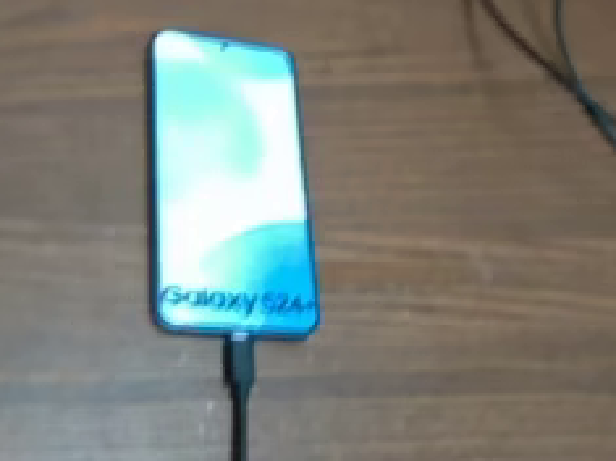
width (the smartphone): 74 millimeters.
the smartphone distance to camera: 395 millimeters.
